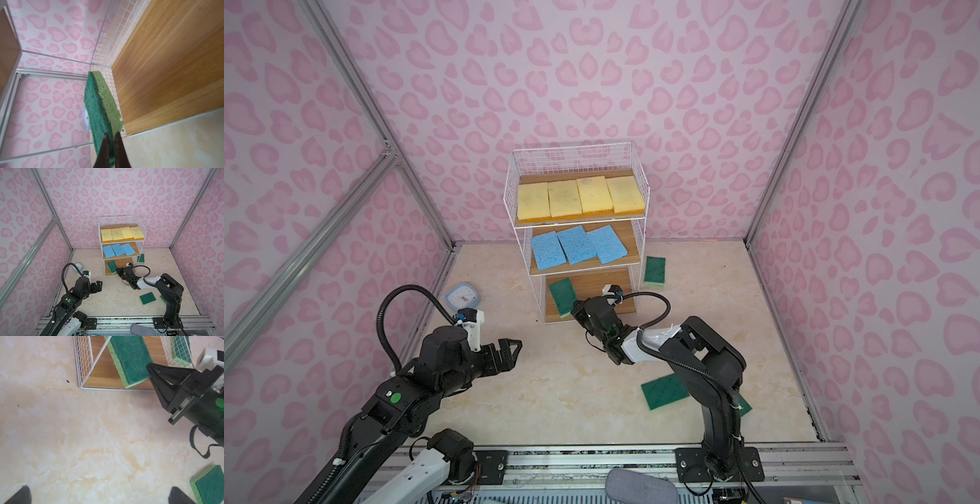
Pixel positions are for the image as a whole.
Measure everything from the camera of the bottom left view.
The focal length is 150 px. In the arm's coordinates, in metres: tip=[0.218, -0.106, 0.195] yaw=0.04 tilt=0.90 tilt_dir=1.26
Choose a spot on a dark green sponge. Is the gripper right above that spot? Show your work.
Dark green sponge: at (128, 352)
Spot straight below the gripper: (57, 478)
Gap right in the image ≈ 0.101 m
Gap up in the image ≈ 0.218 m
Image right, in the arm's axes = (cos(yaw), sin(yaw)) = (cos(0.04), sin(0.04)) = (0.999, 0.040)
Image up, in the arm's axes = (-sin(yaw), cos(yaw)) = (-0.040, 0.999)
Move = gap right * image right + gap up * image up = 0.101 * (0.999, 0.040) + 0.218 * (-0.040, 0.999) = (0.092, 0.222) m
Target = tip + move = (0.218, -0.106) + (0.092, 0.222) = (0.310, 0.116) m
Length of the move = sqrt(0.092^2 + 0.222^2) = 0.240 m
Lined up (within 0.02 m)? 0.240 >= 0.02, so no
